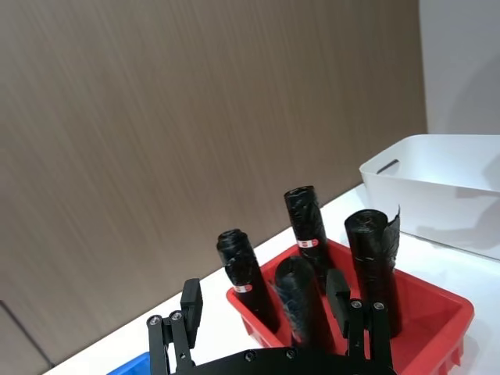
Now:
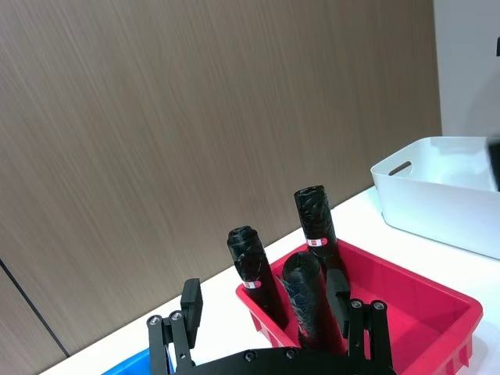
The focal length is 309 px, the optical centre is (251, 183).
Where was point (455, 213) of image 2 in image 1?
[444, 212]
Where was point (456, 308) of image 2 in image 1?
[447, 308]
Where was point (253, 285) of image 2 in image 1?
[244, 289]
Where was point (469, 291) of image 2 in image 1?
[460, 290]
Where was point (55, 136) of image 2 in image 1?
[33, 138]
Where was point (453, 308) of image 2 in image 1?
[444, 308]
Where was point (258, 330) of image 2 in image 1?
[249, 334]
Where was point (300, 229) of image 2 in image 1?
[290, 229]
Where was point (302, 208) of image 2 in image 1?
[293, 210]
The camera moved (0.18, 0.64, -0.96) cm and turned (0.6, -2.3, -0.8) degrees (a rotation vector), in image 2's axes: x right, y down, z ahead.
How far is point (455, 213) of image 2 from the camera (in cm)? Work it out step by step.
Same point in image 1: (444, 212)
Lens distortion: small
With the camera's turn undone = (444, 212) rotated by (-0.6, 2.3, 0.8) degrees = (461, 219)
Shift in x = 461 − 455 = 6 px, too small to triangulate
Depth by eye ≈ 44.8 cm
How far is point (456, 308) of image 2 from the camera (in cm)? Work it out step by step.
Same point in image 1: (447, 308)
Lens distortion: small
With the camera's turn undone = (447, 308) rotated by (-0.6, 2.3, 0.8) degrees = (464, 318)
Shift in y = 318 − 308 = 10 px
Pixels from centre = 318 − 183 = 135 px
Depth = (focal length × move down − pixels from centre × move ahead) ÷ shift = (309 × 0.64 − 135 × (-0.96)) ÷ 10 = (197.76 − (-129.6)) ÷ 10 = 327.36 ÷ 10 = 32.7 cm
